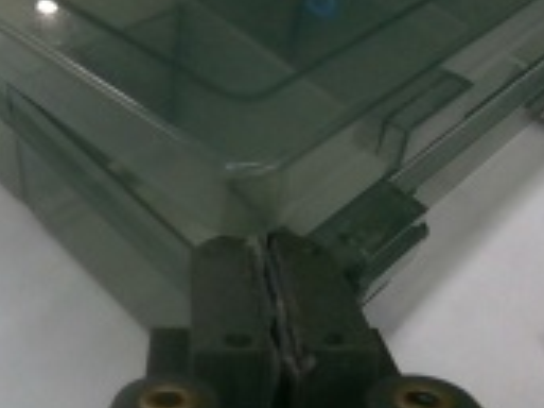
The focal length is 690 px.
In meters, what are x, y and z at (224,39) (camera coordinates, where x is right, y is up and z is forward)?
(-0.011, 0.035, 0.153)

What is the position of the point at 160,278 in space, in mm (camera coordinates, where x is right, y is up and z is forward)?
(-19, -13, 117)

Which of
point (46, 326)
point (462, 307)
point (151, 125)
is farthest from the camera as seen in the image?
point (462, 307)

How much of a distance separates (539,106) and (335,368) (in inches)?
6.30

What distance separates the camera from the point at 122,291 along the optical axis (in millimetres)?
146

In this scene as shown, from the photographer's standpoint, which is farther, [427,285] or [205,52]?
[427,285]

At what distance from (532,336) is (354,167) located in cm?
8.8

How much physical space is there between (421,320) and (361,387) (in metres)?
0.095

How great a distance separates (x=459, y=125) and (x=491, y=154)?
5.5 cm

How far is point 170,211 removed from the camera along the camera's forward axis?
0.333ft

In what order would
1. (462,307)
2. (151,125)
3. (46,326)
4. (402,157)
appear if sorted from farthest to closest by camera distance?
1. (462,307)
2. (46,326)
3. (402,157)
4. (151,125)

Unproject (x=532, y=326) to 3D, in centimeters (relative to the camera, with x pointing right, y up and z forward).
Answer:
(6.2, -3.0, 17.2)

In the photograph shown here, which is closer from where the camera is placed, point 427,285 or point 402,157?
point 402,157

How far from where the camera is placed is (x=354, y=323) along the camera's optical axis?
79 mm

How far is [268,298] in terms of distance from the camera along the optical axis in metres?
0.088

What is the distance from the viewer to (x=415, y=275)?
0.574ft

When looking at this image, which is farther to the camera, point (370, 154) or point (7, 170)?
point (7, 170)

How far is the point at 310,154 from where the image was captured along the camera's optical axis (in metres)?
0.096

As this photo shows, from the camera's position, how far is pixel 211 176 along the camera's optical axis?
92mm

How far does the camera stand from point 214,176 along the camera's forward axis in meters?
0.092

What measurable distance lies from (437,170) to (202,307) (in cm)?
8.0

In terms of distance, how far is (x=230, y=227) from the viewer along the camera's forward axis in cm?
9.7

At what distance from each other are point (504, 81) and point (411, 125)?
47 millimetres
